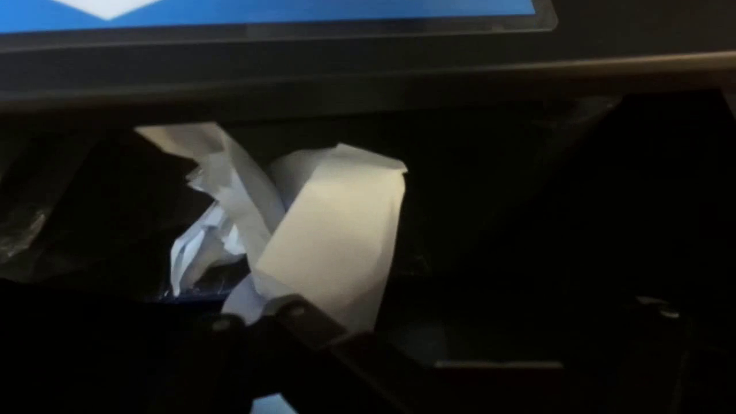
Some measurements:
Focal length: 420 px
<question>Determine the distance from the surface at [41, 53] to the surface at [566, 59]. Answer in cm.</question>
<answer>17.1 centimetres</answer>
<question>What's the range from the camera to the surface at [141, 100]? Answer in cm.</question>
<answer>13.3 centimetres</answer>
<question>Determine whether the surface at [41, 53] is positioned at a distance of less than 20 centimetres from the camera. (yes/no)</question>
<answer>yes</answer>
